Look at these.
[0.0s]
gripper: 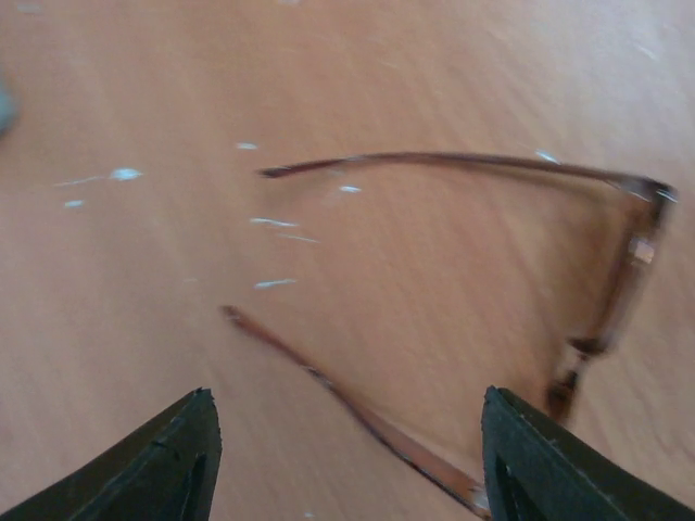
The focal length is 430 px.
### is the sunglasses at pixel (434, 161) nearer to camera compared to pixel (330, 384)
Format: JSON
{"result": true}

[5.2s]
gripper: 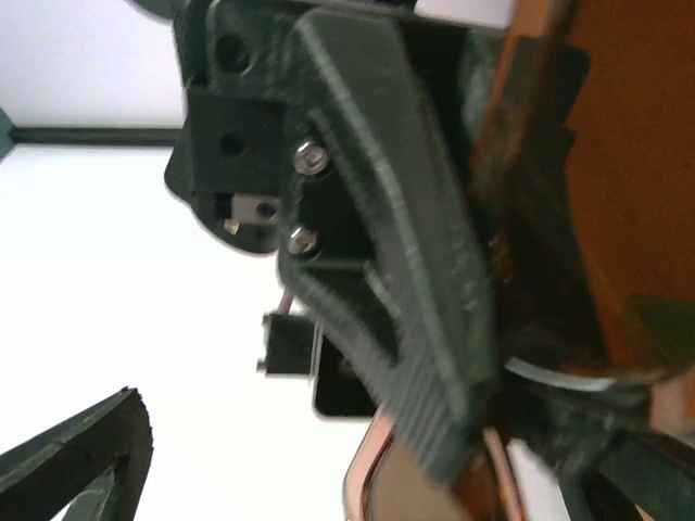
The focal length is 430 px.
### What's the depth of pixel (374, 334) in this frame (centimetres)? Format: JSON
{"result_cm": 7.3}

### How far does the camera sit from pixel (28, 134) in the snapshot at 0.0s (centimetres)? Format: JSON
{"result_cm": 22.8}

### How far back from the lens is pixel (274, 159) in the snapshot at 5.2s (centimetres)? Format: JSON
{"result_cm": 10.8}

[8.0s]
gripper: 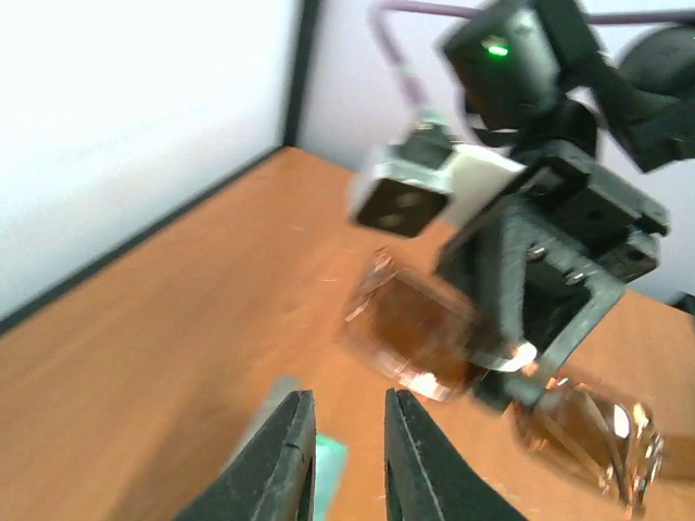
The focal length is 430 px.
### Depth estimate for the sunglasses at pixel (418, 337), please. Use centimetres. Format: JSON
{"result_cm": 16.2}

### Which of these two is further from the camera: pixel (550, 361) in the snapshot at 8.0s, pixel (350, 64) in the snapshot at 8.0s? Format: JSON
{"result": "pixel (350, 64) in the snapshot at 8.0s"}

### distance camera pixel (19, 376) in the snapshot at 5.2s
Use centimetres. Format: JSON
{"result_cm": 53.5}

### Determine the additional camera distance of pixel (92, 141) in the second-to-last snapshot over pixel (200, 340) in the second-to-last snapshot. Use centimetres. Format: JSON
{"result_cm": 36.0}

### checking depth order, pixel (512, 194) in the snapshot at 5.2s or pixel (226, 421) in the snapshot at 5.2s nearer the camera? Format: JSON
{"result": "pixel (512, 194) in the snapshot at 5.2s"}

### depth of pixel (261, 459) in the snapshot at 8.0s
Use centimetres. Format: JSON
{"result_cm": 6.2}

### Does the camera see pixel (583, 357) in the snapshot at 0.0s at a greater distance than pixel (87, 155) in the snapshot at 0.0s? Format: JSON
{"result": false}

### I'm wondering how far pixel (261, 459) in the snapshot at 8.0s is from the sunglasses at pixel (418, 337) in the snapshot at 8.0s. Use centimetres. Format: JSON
{"result_cm": 10.8}

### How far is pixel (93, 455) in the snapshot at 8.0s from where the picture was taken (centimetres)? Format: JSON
{"result_cm": 31.9}

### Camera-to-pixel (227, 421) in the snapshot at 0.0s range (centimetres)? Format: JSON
{"result_cm": 23.1}

